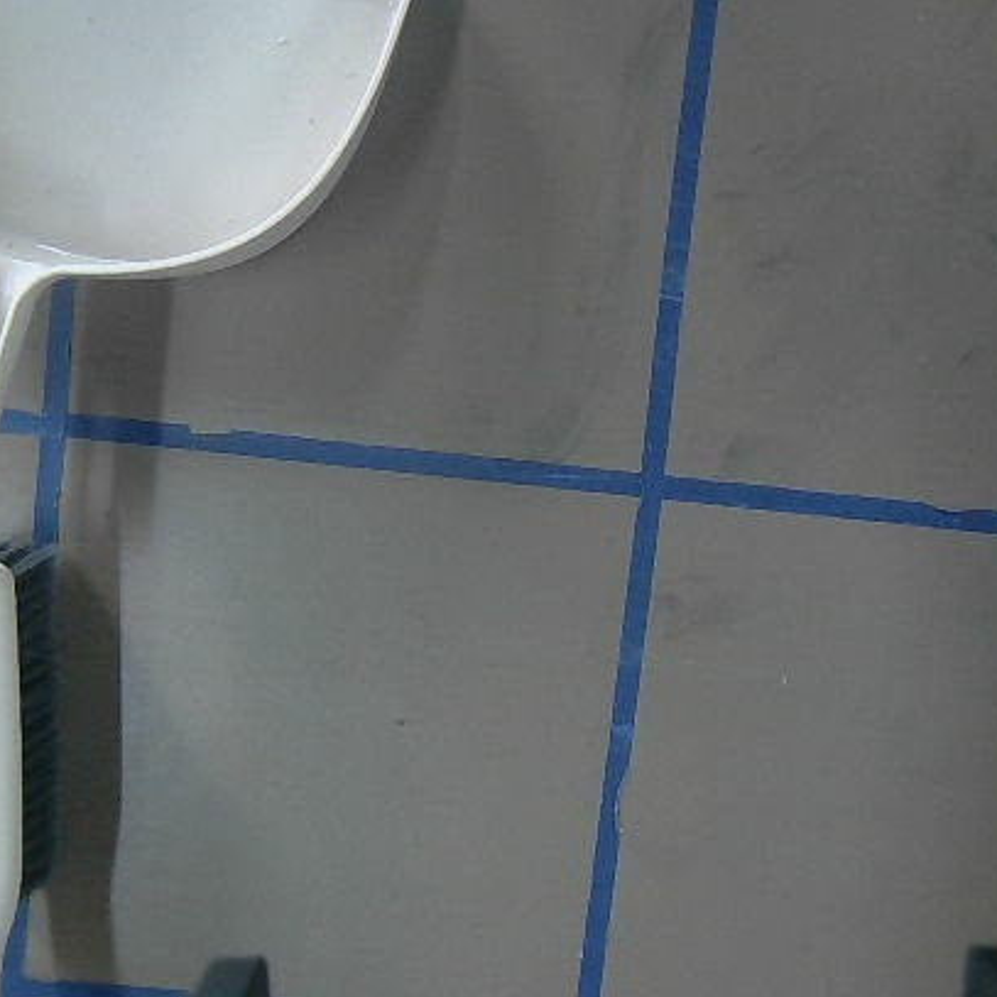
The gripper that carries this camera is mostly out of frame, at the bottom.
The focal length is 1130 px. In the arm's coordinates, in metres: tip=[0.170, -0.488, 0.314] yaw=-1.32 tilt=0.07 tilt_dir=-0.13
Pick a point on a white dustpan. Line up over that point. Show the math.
White dustpan: at (50, 126)
Spot straight below the gripper: (540, 683)
Gap right in the picture ≈ -0.191 m
Gap up in the picture ≈ 0.226 m
Picture right, in the arm's axes = (cos(yaw), sin(yaw)) = (cos(-1.32), sin(-1.32)) = (0.248, -0.969)
Picture up, in the arm's axes = (-sin(yaw), cos(yaw)) = (0.969, 0.248)
Move = gap right × picture right + gap up × picture up = -0.191 × (0.248, -0.969) + 0.226 × (0.969, 0.248) = (0.172, 0.241) m
Goal = tip + move = (0.170, -0.488) + (0.172, 0.241) = (0.342, -0.247) m
Length of the move = √(0.172² + 0.241²) = 0.296 m
Lined up already (within 0.02 m)? 0.296 ≥ 0.02, so no
